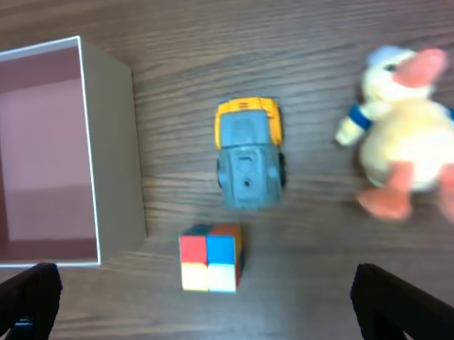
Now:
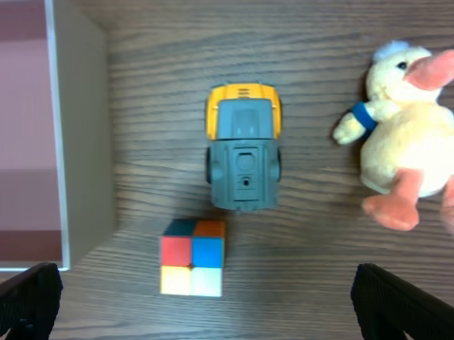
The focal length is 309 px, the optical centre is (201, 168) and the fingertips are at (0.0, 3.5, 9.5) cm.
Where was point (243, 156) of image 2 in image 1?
[243, 160]
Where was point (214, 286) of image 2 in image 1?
[229, 281]
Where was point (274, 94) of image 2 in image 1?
[273, 105]
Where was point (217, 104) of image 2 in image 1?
[219, 118]
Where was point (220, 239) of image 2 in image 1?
[232, 237]
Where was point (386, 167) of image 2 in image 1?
[379, 162]
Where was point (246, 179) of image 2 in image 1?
[247, 181]
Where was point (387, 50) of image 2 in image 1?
[378, 55]
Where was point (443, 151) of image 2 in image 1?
[431, 142]
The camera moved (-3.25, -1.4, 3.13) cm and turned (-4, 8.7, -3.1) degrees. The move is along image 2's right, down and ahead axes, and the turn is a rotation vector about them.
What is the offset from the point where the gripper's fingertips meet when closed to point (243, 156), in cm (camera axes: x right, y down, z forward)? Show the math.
Match in image 1: (243, 160)
Lens distortion: small
With the camera's turn undone = (243, 160) rotated by (4, -8.7, 3.1) degrees = (197, 139)
Shift in x = 197 - 243 = -46 px
Pixels from centre = 197 - 201 = -4 px
Depth = (focal length · move right - pixels from centre · move ahead) / shift = (309 · (-3.25) - (-4) · 3.13) / (-46) = (-1004.25 - (-12.52)) / (-46) = -991.73 / (-46) = 21.6 cm
Right of the camera = (x - centre x) · depth / focal length = (243 - 201) · 21.6 / 309 = 2.9 cm
Down from the camera = (y - centre y) · depth / focal length = (156 - 168) · 21.6 / 309 = -0.8 cm
Offset = (right, down, depth) - fingertips = (2.9, -0.8, 21.6) - (0.0, 3.5, 9.5) = (2.9, -4.3, 12.1) cm
Between the fingers? no
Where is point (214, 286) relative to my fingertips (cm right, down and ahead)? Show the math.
Match in image 1: (229, 281)
Lens distortion: small
With the camera's turn undone = (229, 281) rotated by (4, -8.7, 3.1) degrees = (176, 257)
Shift in x = 176 - 214 = -38 px
Pixels from centre = 176 - 201 = -25 px
Depth = (focal length · move right - pixels from centre · move ahead) / shift = (309 · (-3.25) - (-25) · 3.13) / (-38) = (-1004.25 - (-78.25)) / (-38) = -926 / (-38) = 24.4 cm
Right of the camera = (x - centre x) · depth / focal length = (214 - 201) · 24.4 / 309 = 1.0 cm
Down from the camera = (y - centre y) · depth / focal length = (286 - 168) · 24.4 / 309 = 9.3 cm
Offset = (right, down, depth) - fingertips = (1.0, 9.3, 24.4) - (0.0, 3.5, 9.5) = (1.0, 5.8, 14.9) cm
Between the fingers? no
